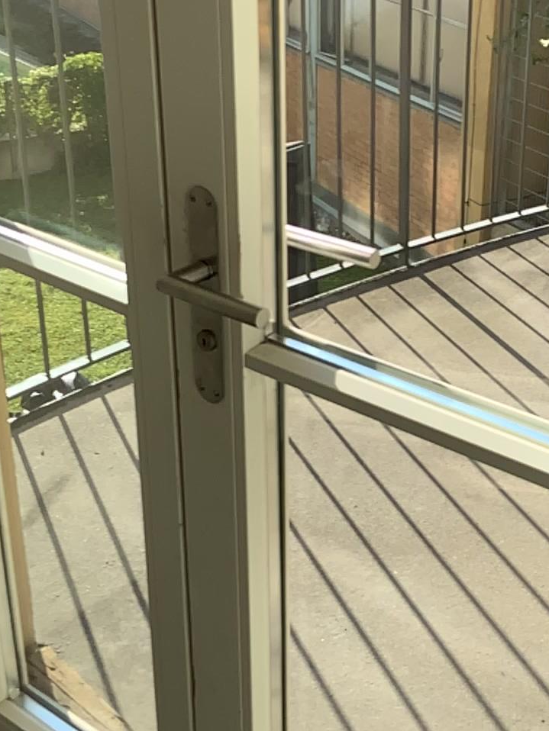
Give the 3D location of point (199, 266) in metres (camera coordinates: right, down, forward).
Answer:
(-0.07, -0.10, 1.20)

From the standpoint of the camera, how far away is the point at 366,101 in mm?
2630

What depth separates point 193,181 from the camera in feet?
3.80

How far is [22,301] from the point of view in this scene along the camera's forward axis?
2054 millimetres

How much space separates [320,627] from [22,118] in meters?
1.04

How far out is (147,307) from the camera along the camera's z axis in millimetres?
1252

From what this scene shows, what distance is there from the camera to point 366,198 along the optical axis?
2754mm

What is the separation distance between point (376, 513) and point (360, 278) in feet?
1.94

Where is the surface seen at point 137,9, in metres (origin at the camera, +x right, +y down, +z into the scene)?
(-0.13, -0.33, 1.13)

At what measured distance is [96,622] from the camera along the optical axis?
7.93 ft

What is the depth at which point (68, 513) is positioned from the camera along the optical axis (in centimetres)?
225

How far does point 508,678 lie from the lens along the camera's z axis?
211 centimetres

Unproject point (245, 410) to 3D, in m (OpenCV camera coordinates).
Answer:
(-0.03, 0.05, 1.27)

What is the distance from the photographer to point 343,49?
2511 millimetres
